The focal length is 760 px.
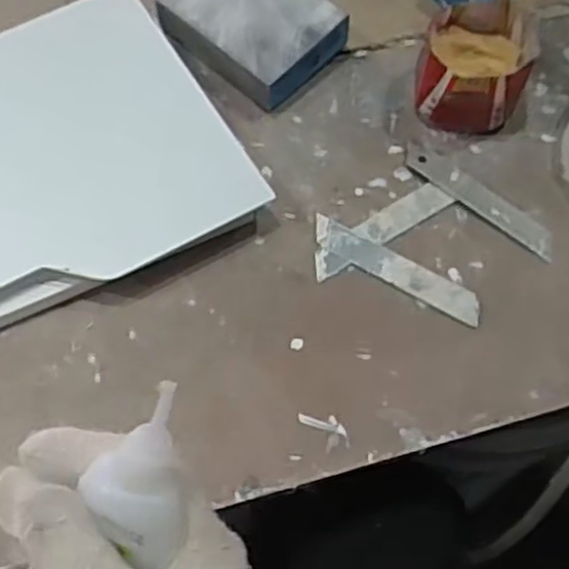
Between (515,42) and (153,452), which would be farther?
(515,42)

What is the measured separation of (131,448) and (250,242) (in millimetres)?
211

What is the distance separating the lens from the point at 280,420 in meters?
0.380

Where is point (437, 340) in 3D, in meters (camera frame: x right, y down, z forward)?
(0.080, 0.031, 0.405)

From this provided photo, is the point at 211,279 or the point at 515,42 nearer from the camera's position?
the point at 211,279

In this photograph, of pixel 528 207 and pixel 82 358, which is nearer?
pixel 82 358

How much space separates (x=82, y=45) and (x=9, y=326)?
0.173 m

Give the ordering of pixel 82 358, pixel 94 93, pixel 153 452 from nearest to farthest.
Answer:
pixel 153 452 → pixel 82 358 → pixel 94 93

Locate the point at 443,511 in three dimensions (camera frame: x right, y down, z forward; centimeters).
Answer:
(9.8, 14.1, 46.7)

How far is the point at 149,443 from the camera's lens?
228mm

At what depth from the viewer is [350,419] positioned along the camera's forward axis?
38.3 centimetres

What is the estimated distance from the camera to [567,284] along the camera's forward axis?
0.425 m

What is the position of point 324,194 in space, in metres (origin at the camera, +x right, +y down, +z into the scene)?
(0.022, -0.051, 0.441)

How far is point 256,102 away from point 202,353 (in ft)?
0.544

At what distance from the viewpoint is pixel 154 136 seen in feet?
1.435

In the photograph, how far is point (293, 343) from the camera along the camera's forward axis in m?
0.400

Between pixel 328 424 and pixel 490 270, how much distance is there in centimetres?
12.8

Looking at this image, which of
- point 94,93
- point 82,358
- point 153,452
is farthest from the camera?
point 94,93

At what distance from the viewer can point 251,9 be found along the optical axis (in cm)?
46.1

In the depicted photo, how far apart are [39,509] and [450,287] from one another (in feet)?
0.846

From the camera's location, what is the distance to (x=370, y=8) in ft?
1.647

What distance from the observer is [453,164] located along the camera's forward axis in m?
0.453

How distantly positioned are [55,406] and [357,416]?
0.505ft
